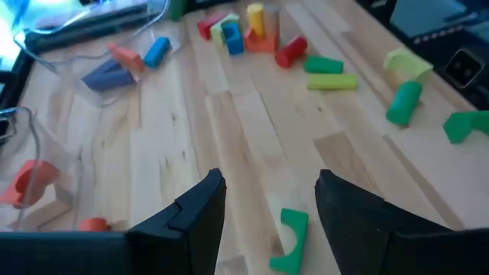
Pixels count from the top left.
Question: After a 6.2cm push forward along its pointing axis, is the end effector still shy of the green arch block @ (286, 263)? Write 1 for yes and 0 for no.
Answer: 1

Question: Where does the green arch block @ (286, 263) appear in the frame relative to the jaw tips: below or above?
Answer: below

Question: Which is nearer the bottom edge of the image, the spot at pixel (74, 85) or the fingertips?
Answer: the fingertips

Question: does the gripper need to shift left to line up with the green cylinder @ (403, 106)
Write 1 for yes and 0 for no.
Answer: 0

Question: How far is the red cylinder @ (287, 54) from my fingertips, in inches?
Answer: approximately 14.1in

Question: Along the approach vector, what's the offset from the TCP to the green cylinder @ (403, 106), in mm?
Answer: approximately 228mm

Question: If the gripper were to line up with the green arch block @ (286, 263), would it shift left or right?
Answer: right

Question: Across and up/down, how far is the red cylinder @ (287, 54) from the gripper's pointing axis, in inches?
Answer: 2.3in to the right and 1.9in up

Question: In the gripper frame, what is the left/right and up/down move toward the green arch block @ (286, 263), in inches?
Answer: 1.2in to the right and 6.0in down

